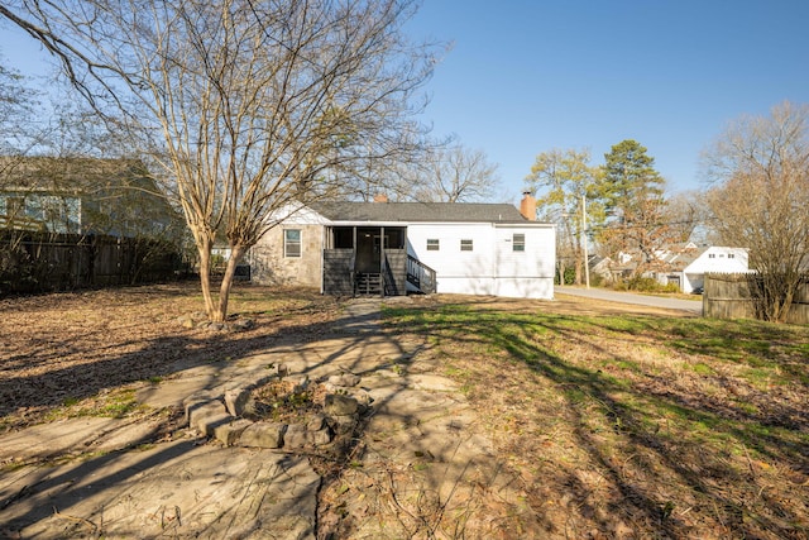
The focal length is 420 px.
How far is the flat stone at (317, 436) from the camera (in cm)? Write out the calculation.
Endpoints: (305, 436), (332, 436)
Real size ≈ 21.3 cm
Apparent size = 332 - 305 = 27 px
Depth = focal length · real size / apparent size = 420 · 21.3 / 27 = 331.3 cm
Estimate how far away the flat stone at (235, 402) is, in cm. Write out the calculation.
Endpoints: (237, 388), (237, 417)
Real size ≈ 27.0 cm
Apparent size = 417 - 388 = 29 px
Depth = focal length · real size / apparent size = 420 · 27.0 / 29 = 391.0 cm
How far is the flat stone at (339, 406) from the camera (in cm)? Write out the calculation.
Endpoints: (323, 404), (359, 406)
Real size ≈ 33.1 cm
Apparent size = √((359 - 323)² + (406 - 404)²) = 36 px
Depth = focal length · real size / apparent size = 420 · 33.1 / 36 = 386.2 cm
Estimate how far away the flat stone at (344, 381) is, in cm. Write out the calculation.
Endpoints: (327, 380), (360, 380)
Real size ≈ 38.4 cm
Apparent size = 360 - 327 = 33 px
Depth = focal length · real size / apparent size = 420 · 38.4 / 33 = 488.7 cm
